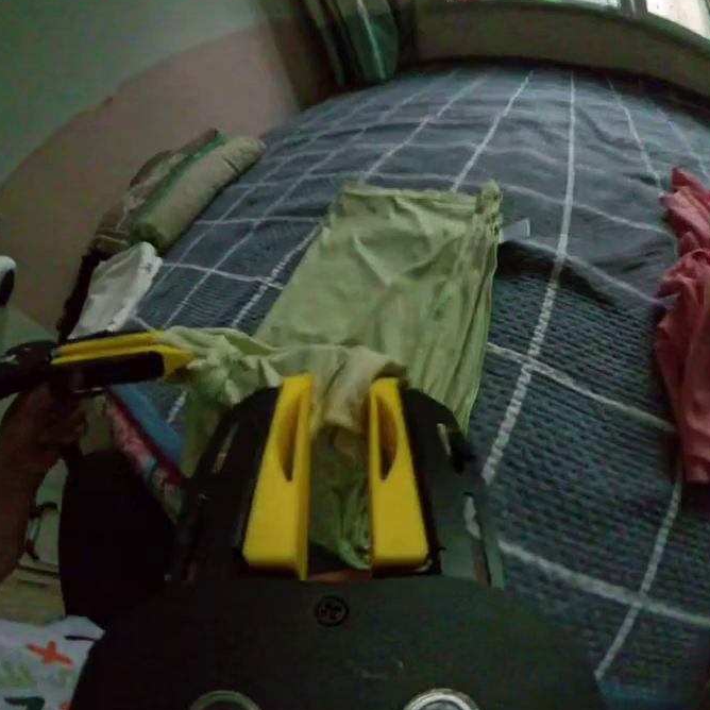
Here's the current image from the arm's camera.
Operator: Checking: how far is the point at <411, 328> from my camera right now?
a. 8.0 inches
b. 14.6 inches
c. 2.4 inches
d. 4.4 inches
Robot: b. 14.6 inches
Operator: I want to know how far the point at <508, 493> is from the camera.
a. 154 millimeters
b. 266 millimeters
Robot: b. 266 millimeters
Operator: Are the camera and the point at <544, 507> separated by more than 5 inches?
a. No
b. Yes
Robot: b. Yes
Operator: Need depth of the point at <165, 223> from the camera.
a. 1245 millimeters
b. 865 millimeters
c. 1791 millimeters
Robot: b. 865 millimeters
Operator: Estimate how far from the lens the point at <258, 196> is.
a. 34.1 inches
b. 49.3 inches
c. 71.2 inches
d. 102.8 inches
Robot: a. 34.1 inches
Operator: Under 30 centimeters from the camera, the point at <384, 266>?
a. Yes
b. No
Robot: b. No
